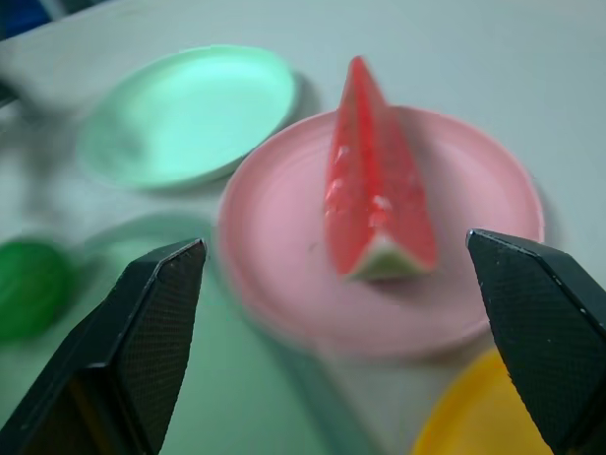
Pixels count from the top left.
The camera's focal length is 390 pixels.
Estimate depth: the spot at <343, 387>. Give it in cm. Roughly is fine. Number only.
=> 19
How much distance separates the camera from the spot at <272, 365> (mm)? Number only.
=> 204
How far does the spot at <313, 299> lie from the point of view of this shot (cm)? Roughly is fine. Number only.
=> 22
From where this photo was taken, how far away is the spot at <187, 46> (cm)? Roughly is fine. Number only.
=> 43
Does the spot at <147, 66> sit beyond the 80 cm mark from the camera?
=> No
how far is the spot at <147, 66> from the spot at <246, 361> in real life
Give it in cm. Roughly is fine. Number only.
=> 32
